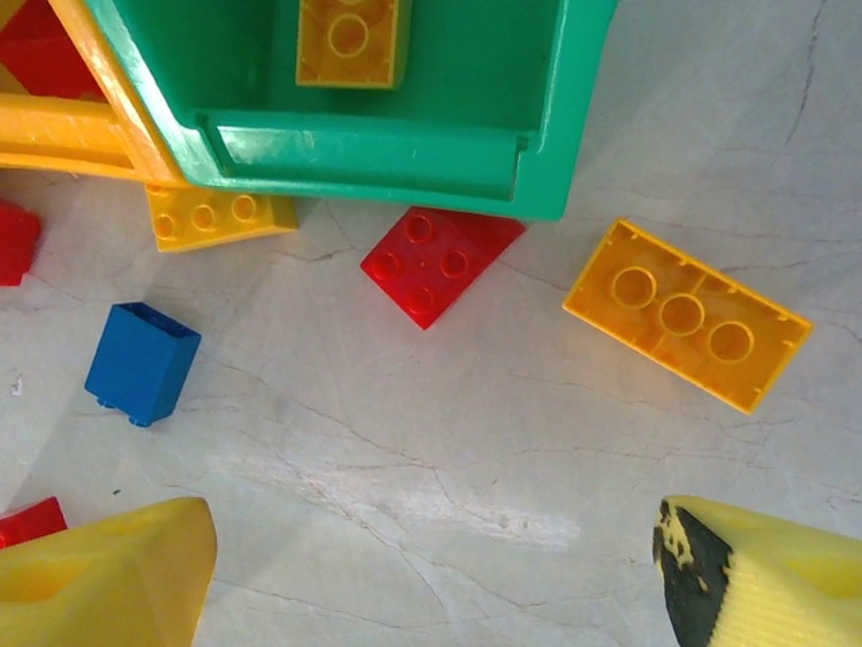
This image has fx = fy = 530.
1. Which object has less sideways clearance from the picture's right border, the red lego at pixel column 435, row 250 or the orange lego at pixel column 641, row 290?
the orange lego
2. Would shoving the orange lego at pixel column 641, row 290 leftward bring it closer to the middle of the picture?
yes
